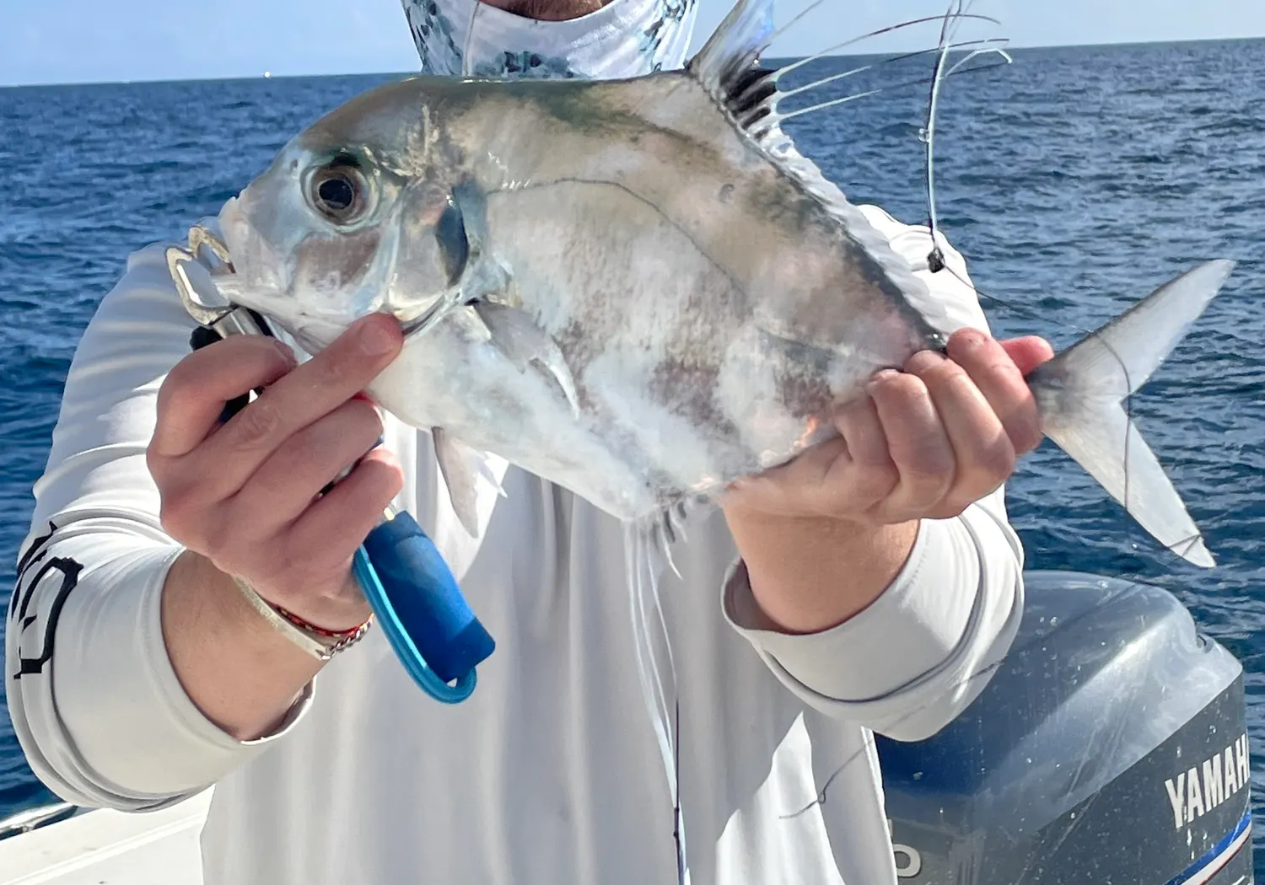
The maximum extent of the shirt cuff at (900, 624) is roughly 0.105 metres.
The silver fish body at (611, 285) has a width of 0.146 metres.
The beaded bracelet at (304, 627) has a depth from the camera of 0.681 metres.
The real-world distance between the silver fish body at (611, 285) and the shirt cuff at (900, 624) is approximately 0.196 metres.
